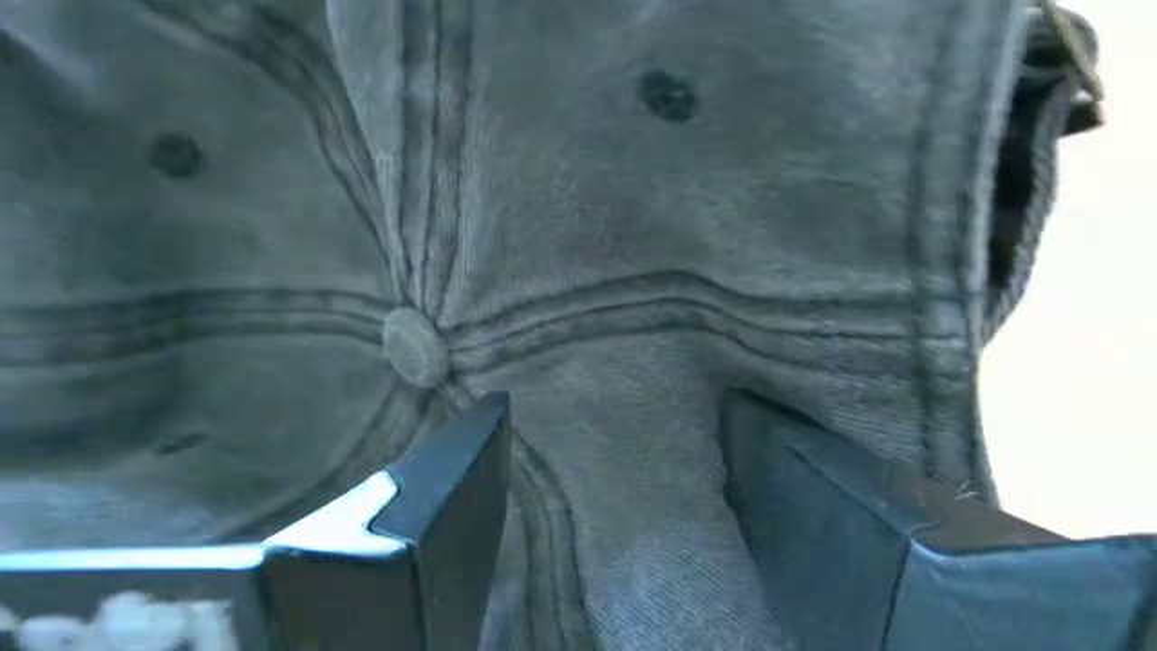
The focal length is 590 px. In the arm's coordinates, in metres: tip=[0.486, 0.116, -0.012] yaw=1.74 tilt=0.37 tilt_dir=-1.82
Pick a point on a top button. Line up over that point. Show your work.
Top button: at (413, 344)
Going straight down, the gripper lands at: (632, 427)
Gap right in the image ≈ -0.046 m
Gap up in the image ≈ 0.012 m
Image right, in the arm's axes = (cos(yaw), sin(yaw)) = (cos(1.74), sin(1.74)) = (-0.168, 0.986)
Image up, in the arm's axes = (-sin(yaw), cos(yaw)) = (-0.986, -0.168)
Move = gap right · image right + gap up · image up = -0.046 · (-0.168, 0.986) + 0.012 · (-0.986, -0.168) = (-0.004, -0.047) m
Goal = tip + move = (0.486, 0.116) + (-0.004, -0.047) = (0.482, 0.069) m
Length of the move = √((-0.004)² + (-0.047)²) = 0.047 m
Lined up already (within 0.02 m)? 0.047 ≥ 0.02, so no
